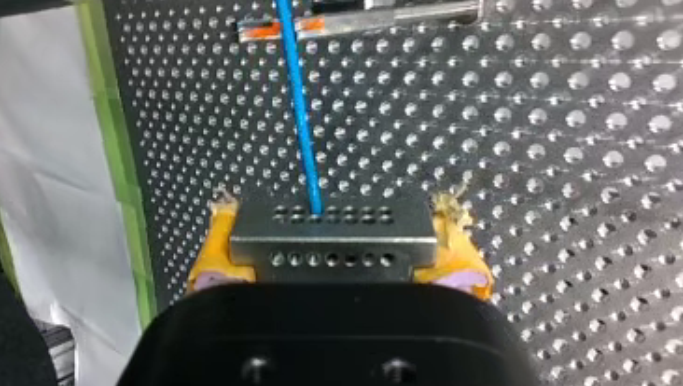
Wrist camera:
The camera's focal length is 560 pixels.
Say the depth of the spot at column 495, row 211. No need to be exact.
about 35 cm
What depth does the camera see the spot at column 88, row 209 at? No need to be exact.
about 68 cm
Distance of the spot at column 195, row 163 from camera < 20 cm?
no
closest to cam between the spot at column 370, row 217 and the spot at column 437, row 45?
the spot at column 370, row 217
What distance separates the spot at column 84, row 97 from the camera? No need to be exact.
about 60 cm
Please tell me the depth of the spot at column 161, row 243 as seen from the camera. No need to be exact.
about 60 cm
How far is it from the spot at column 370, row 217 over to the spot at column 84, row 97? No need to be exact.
about 57 cm
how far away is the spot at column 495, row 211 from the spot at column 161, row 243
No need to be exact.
about 39 cm
